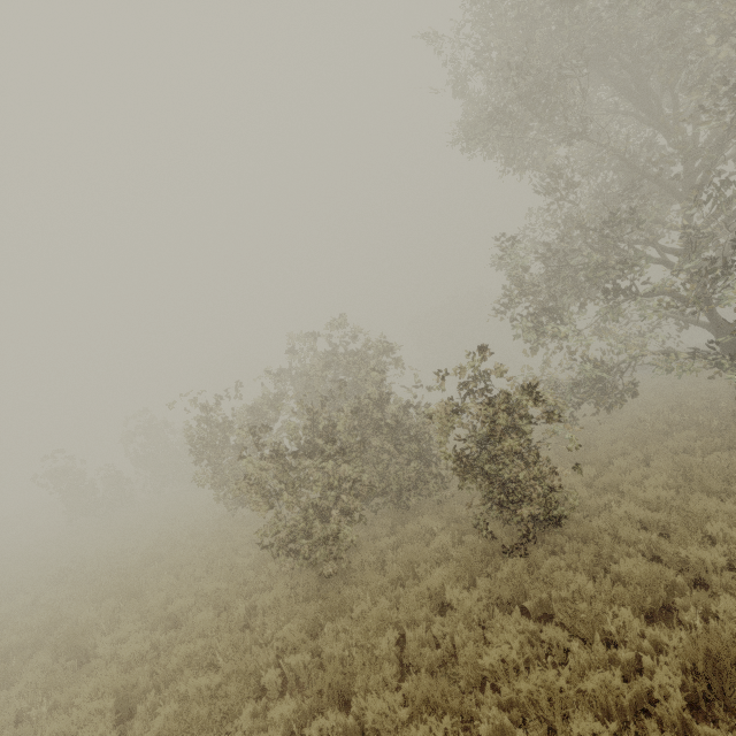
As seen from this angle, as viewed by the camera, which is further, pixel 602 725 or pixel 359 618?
pixel 359 618

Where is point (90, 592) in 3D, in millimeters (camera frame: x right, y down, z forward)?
(-8862, 7174, 11742)

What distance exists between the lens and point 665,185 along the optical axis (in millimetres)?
11883

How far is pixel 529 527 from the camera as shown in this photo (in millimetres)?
6934

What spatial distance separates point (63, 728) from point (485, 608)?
6873mm

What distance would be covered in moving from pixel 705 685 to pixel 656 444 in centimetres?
911

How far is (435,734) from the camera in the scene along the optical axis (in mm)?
4090

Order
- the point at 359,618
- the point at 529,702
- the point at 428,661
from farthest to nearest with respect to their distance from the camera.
the point at 359,618 → the point at 428,661 → the point at 529,702

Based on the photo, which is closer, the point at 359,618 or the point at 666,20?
the point at 359,618

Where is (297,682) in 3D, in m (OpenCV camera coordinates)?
(-1.17, 5.18, 6.06)

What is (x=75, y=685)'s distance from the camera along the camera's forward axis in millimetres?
7016

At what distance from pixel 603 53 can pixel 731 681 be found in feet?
49.7

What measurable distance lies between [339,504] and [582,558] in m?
5.25

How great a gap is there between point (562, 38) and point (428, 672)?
15.3 metres

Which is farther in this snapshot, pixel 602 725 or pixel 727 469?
pixel 727 469

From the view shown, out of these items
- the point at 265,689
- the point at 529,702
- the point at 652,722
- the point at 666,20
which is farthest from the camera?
the point at 666,20

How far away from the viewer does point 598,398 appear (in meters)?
11.5

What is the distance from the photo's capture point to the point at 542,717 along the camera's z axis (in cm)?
440

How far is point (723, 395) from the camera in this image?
1582 centimetres

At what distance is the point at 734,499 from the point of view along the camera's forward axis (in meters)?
7.41

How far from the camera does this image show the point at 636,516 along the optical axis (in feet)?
25.3

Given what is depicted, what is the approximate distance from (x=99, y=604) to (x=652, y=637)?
539 inches
